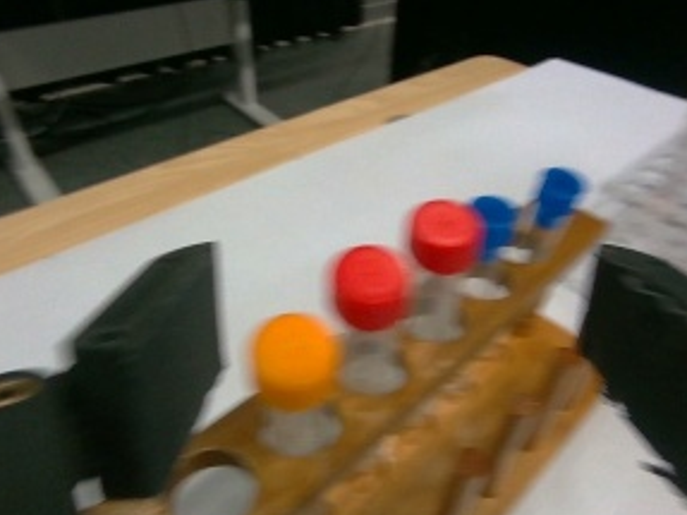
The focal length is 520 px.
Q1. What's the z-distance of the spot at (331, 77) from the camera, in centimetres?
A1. I'd say 220 centimetres.

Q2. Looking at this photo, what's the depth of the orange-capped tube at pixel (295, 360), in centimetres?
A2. Roughly 12 centimetres.

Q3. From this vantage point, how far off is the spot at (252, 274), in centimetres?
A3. Depth: 33 centimetres.

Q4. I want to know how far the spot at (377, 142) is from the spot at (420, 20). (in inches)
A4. Approximately 45 inches.

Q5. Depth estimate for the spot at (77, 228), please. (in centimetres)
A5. Around 39 centimetres.

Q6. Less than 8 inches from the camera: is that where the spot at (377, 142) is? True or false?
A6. False

